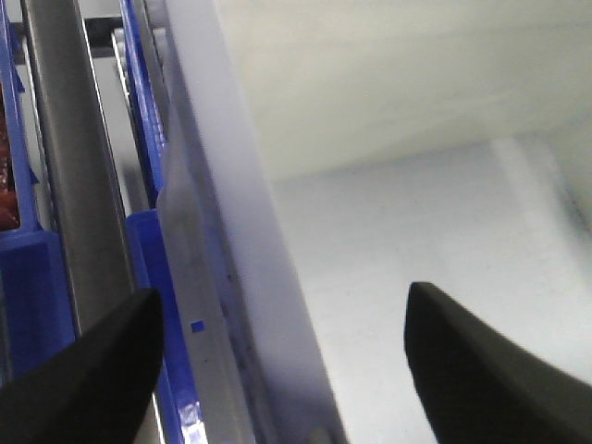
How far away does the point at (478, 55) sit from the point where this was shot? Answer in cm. approx. 26.2 centimeters
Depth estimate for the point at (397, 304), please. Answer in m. approx. 0.349 meters
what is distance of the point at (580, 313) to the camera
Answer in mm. approx. 384 millimeters
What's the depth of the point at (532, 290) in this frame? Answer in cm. approx. 38.2 centimeters
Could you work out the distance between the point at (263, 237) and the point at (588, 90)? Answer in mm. approx. 363 millimeters
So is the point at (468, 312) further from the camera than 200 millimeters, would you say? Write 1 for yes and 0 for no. 0
